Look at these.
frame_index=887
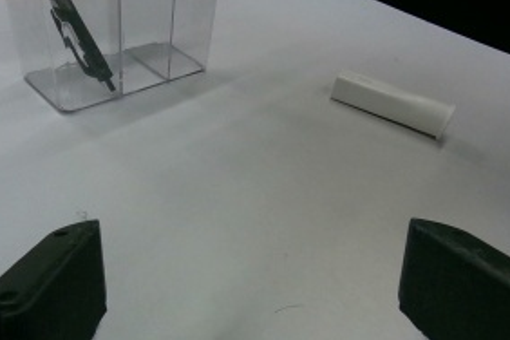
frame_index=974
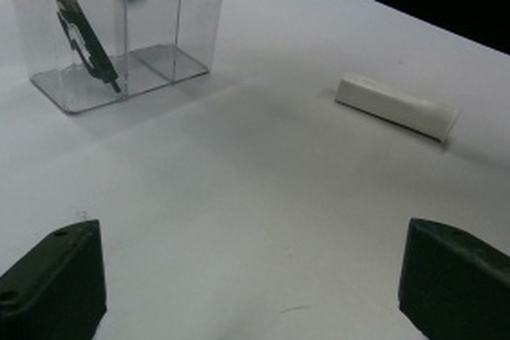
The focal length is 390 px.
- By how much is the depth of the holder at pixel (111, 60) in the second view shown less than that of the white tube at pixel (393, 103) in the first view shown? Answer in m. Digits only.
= 0.052
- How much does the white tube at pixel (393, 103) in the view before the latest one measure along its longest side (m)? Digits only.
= 0.089
